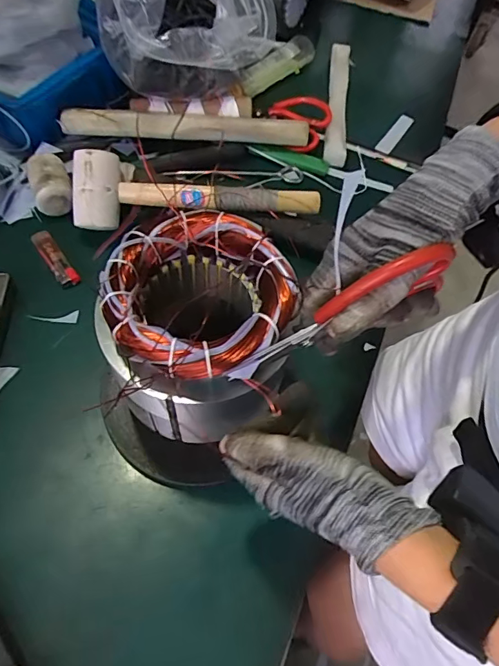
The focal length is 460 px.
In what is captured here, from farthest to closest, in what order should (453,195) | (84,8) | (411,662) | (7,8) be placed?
(84,8)
(7,8)
(411,662)
(453,195)

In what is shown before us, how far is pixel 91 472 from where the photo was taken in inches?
17.03

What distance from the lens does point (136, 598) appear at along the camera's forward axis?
0.39 m

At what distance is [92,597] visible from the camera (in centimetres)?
38.8

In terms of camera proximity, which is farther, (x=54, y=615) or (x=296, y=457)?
(x=54, y=615)

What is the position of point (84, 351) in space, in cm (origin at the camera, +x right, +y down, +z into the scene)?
(-17.7, 2.0, 49.2)

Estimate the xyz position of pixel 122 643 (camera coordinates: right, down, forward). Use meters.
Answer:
(-0.105, 0.257, 0.378)

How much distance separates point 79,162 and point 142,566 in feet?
1.39

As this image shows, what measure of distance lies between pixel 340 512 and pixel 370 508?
0.055 ft

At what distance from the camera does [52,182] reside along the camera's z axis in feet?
1.78

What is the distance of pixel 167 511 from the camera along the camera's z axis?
0.42 meters

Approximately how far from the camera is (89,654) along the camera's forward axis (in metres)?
0.37

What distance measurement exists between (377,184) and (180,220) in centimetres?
39.9

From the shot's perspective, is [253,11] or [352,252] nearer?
[352,252]

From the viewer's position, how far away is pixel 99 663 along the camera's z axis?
0.37 metres

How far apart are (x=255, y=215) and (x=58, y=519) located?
0.39 meters

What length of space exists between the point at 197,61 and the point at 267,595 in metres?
0.57

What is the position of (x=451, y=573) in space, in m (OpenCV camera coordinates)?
(0.100, 0.119, 0.227)

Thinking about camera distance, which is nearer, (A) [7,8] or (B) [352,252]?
(B) [352,252]

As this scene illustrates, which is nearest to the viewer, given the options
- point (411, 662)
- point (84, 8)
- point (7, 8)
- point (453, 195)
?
point (453, 195)

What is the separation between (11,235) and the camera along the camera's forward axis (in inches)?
22.36

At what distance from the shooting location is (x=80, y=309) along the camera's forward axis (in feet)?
1.69

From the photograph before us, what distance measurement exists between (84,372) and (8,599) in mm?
207
